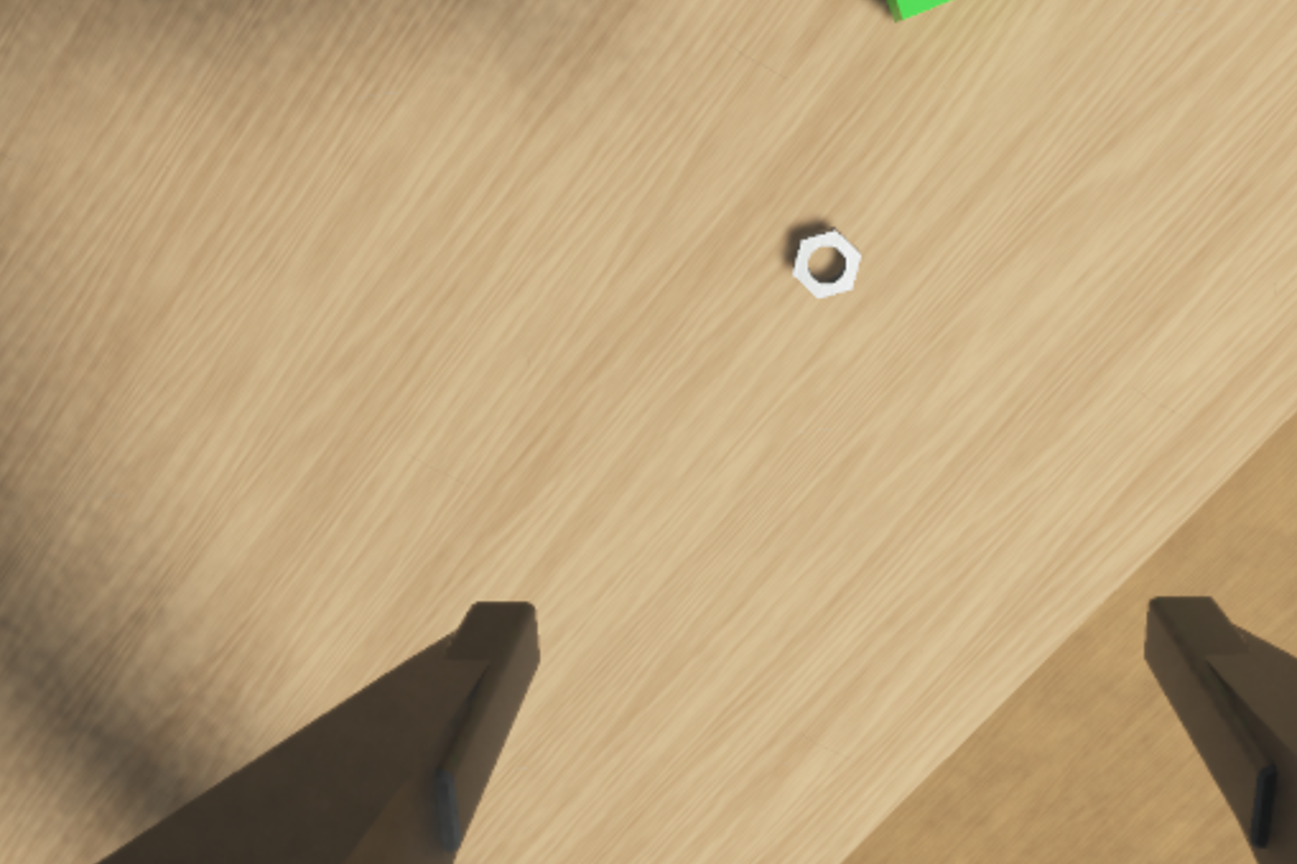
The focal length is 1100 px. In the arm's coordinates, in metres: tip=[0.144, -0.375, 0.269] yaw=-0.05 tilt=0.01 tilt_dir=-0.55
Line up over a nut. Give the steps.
Nut: pixel (834, 281)
Where the gripper would land: (810, 285)
Offset right in the image ≈ 0.007 m
Offset up in the image ≈ 0.000 m
Image right, in the arm's axes = (cos(yaw), sin(yaw)) = (cos(-0.05), sin(-0.05)) = (0.999, -0.050)
Image up, in the arm's axes = (-sin(yaw), cos(yaw)) = (0.050, 0.999)
Move = offset right * image right + offset up * image up = 0.007 * (0.999, -0.050) + 0.000 * (0.050, 0.999) = (0.007, 0.000) m
Target = tip + move = (0.144, -0.375) + (0.007, 0.000) = (0.151, -0.375) m
Distance to move = sqrt(0.007^2 + 0.000^2) = 0.007 m
Lined up already (within 0.02 m)? 0.007 < 0.02, so yes
